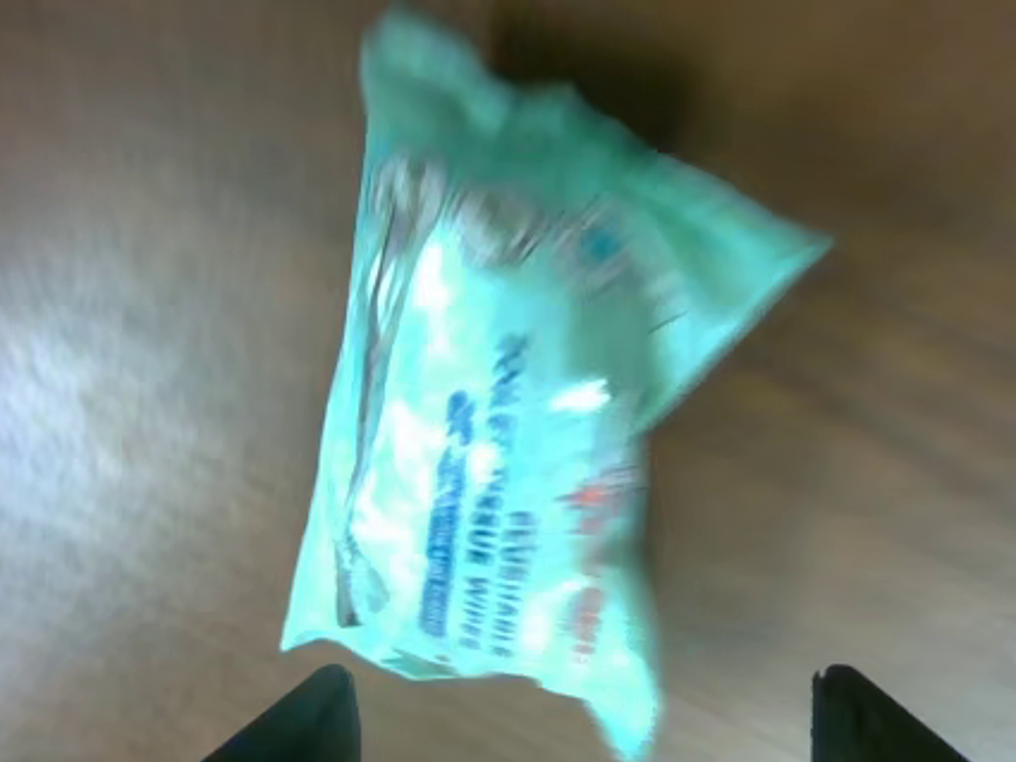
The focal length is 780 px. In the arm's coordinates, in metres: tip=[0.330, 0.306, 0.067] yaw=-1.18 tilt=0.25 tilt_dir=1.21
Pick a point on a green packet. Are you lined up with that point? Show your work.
Green packet: at (572, 266)
Spot straight below the gripper: (613, 584)
Gap right in the picture ≈ -0.007 m
Gap up in the picture ≈ 0.052 m
Picture right, in the arm's axes = (cos(yaw), sin(yaw)) = (cos(-1.18), sin(-1.18)) = (0.381, -0.925)
Picture up, in the arm's axes = (-sin(yaw), cos(yaw)) = (0.925, 0.381)
Move = gap right * picture right + gap up * picture up = -0.007 * (0.381, -0.925) + 0.052 * (0.925, 0.381) = (0.045, 0.026) m
Target = tip + move = (0.330, 0.306) + (0.045, 0.026) = (0.375, 0.332) m
Length of the move = sqrt(0.045^2 + 0.026^2) = 0.052 m
Lined up (within 0.02 m)? 0.052 >= 0.02, so no
